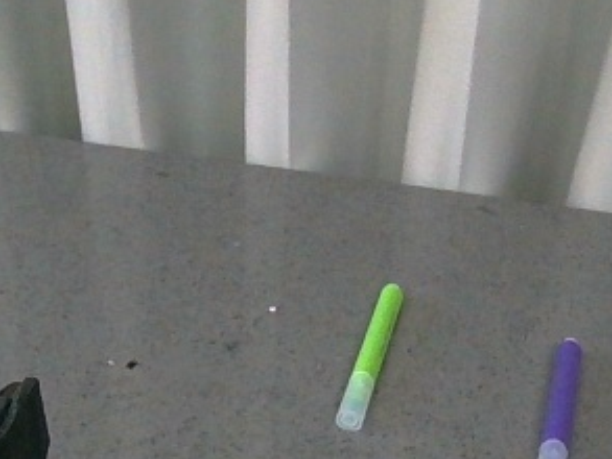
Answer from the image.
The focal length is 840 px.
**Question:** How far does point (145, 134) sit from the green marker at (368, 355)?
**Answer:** ~0.354 m.

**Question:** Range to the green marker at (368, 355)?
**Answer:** ~0.516 m.

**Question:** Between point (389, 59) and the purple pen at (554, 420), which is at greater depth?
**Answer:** Point (389, 59).

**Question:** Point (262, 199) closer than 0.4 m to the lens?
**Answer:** Nope.

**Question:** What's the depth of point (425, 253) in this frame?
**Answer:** ~0.642 m.

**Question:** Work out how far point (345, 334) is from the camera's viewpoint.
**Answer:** ~0.549 m.

